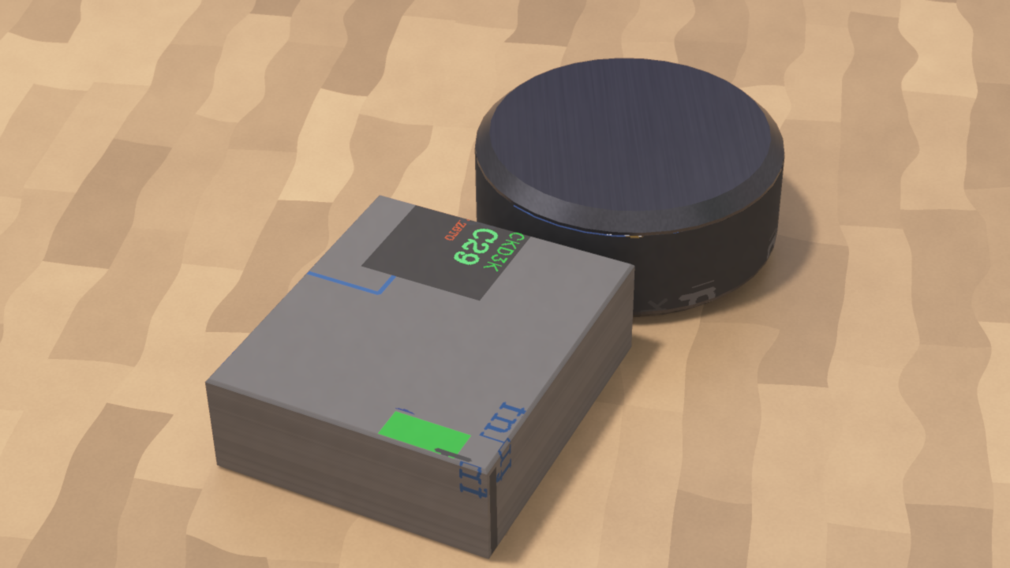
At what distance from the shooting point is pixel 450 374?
1.438 ft

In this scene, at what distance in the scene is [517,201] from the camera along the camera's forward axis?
1.604ft

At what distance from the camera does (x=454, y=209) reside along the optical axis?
541mm

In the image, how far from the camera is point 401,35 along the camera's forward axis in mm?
621

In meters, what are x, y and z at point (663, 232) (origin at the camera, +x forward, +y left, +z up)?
(0.479, -0.041, 0.013)

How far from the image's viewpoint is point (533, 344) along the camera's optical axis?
0.447 meters

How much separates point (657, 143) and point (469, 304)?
0.262ft

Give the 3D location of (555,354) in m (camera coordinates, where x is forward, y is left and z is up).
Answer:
(0.444, -0.012, -0.017)

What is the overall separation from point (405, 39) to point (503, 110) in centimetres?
11.1

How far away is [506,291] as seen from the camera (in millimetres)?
463

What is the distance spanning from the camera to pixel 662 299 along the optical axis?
0.492 metres

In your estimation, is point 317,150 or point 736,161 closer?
point 736,161

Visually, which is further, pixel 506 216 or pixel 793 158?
pixel 793 158

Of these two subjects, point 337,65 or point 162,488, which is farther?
point 337,65

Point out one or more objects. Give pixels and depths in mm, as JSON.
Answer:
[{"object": "box", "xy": [424, 372], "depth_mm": 439}]

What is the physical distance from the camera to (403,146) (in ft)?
1.862

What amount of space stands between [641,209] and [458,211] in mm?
78

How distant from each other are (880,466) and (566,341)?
0.272 feet
